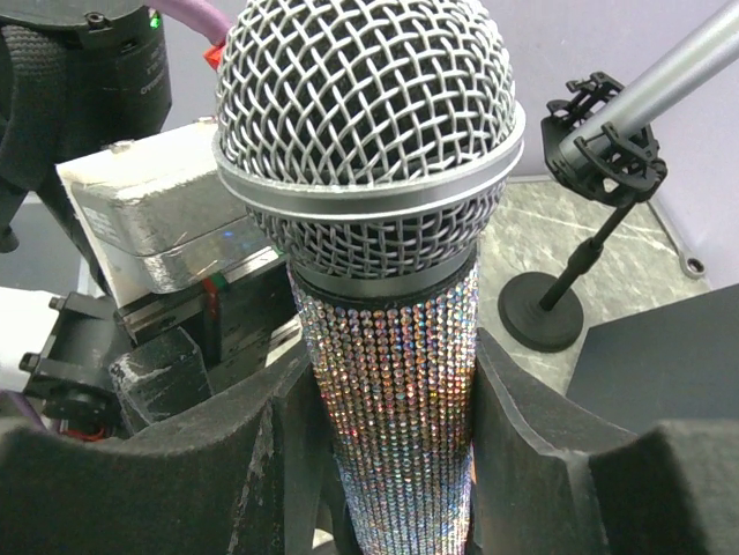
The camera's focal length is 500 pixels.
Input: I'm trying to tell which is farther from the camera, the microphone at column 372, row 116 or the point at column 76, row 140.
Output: the point at column 76, row 140
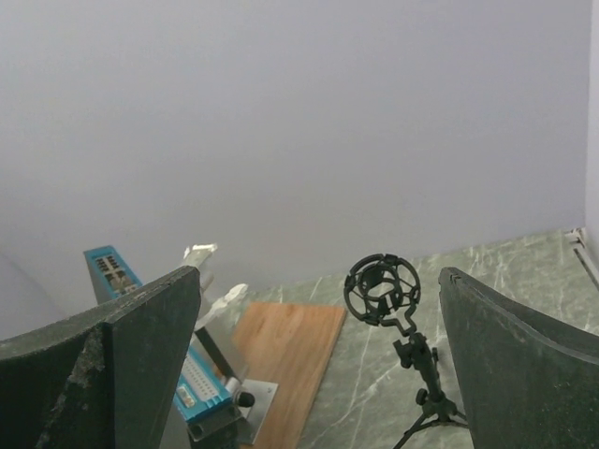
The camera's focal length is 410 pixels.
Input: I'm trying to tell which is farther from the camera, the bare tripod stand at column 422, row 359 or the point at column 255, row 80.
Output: the point at column 255, row 80
